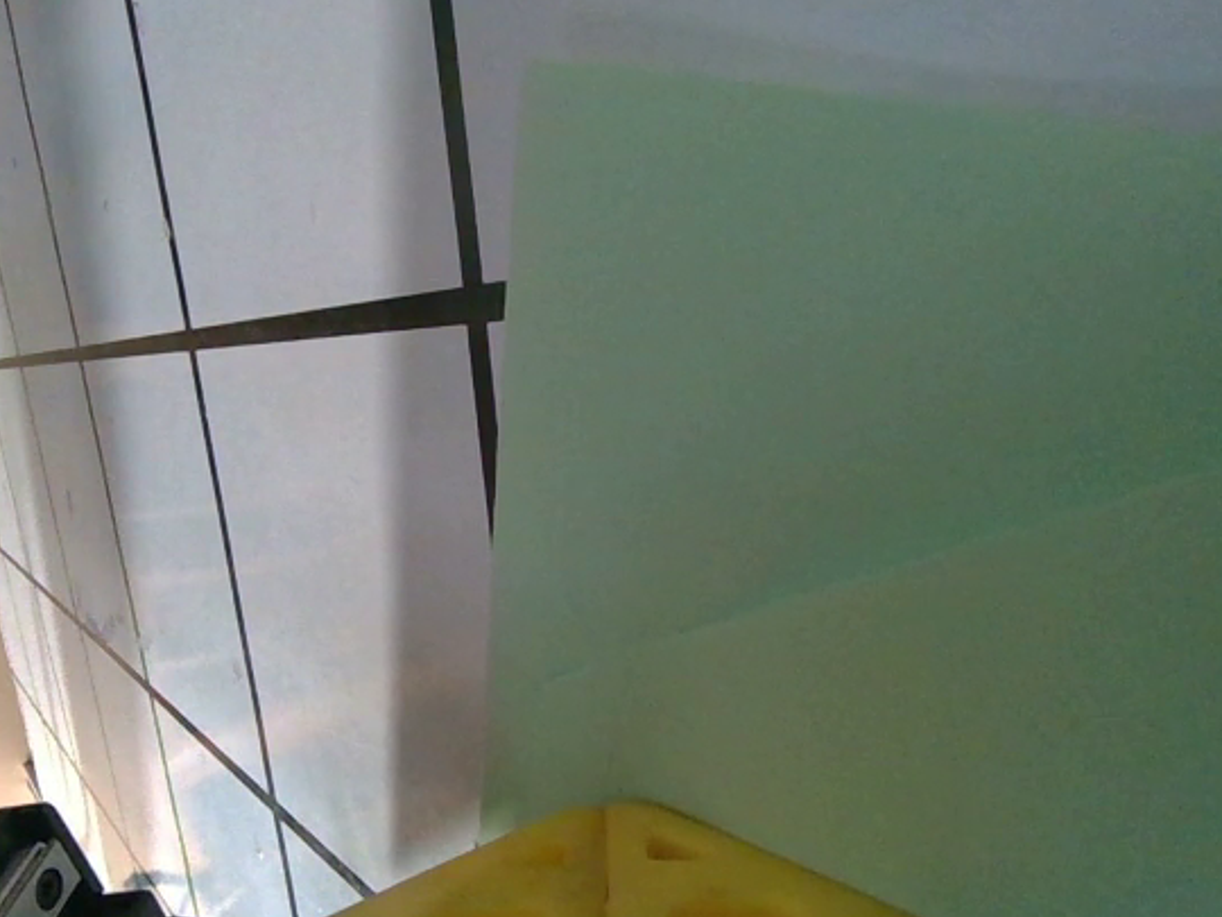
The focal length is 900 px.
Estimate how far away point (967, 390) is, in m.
0.06
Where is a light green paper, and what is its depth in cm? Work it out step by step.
Position in the image: (840, 340)
Edge pixels: (894, 899), (932, 108)
Apparent span = √((932 - 894)² + (899 - 108)²) = 792 px
Physical span ≈ 5.7 cm
Depth = focal length · physical span / apparent span = 900 · 5.7 / 792 = 6.5 cm
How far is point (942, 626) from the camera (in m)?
0.06
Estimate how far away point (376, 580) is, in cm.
13.0
